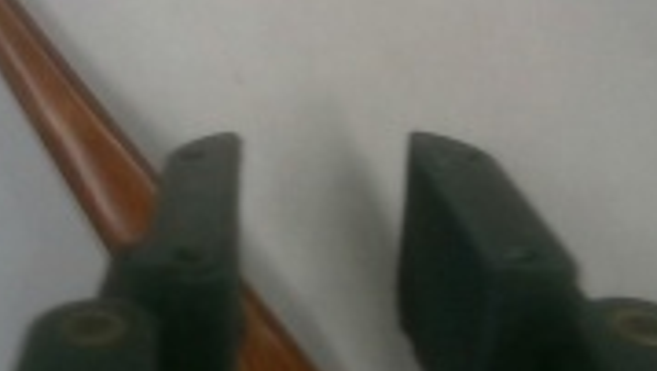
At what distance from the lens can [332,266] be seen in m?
0.13

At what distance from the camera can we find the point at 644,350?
6.9 cm

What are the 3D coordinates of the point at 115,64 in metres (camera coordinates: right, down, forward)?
(-0.036, -0.020, 0.131)

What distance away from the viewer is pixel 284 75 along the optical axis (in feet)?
0.43

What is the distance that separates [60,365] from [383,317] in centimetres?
7.2

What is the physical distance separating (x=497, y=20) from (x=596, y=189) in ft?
0.10

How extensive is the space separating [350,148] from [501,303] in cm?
5.9

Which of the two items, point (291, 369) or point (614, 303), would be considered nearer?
point (614, 303)

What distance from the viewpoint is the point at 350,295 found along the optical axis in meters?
0.13

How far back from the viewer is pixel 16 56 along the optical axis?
12.5 cm

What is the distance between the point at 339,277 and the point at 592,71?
52 mm

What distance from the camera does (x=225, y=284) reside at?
7.3 cm

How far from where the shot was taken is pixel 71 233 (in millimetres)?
130

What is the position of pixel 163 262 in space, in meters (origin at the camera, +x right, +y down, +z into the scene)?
(-0.016, 0.007, 0.074)

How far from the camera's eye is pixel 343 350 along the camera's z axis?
129 mm

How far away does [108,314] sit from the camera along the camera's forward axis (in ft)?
0.23

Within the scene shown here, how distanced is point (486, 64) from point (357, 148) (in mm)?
25

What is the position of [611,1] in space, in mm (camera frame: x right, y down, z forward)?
(45, -30, 131)

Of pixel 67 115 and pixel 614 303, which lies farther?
pixel 67 115

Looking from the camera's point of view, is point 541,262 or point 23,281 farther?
point 23,281
